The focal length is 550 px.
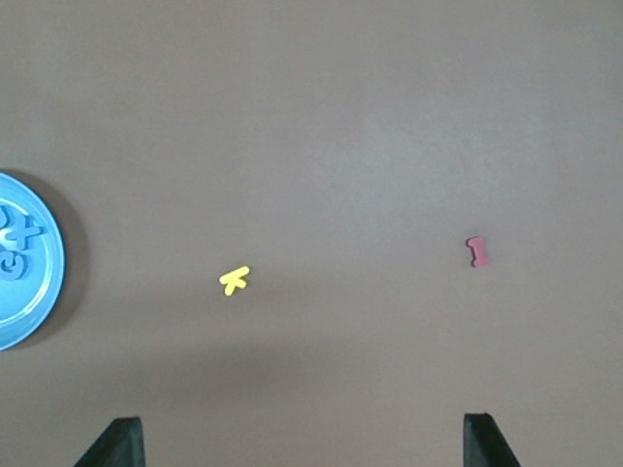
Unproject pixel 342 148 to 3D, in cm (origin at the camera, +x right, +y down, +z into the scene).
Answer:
(3.4, -9.2, 58.9)

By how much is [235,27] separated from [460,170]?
0.29 m

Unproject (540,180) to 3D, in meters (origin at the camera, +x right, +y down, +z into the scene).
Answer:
(0.252, -0.058, 0.584)

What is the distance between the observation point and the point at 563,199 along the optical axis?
0.58 metres

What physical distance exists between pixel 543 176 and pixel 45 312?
0.55 metres

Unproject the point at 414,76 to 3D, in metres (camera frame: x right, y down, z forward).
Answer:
(0.112, -0.171, 0.584)

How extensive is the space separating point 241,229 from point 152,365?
0.581ft

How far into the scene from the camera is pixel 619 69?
0.58 metres

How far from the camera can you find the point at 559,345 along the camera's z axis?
1.938ft

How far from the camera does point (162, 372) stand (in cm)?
60.6

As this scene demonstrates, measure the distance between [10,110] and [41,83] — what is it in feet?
0.14

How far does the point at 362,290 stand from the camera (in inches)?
23.43

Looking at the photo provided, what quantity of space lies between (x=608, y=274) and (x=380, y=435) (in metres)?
0.31

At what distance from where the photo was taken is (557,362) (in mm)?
592

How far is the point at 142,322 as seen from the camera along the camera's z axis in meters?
0.60

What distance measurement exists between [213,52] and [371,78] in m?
0.17

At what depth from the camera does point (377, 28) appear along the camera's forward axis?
0.58 m

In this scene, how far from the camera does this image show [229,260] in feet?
1.96
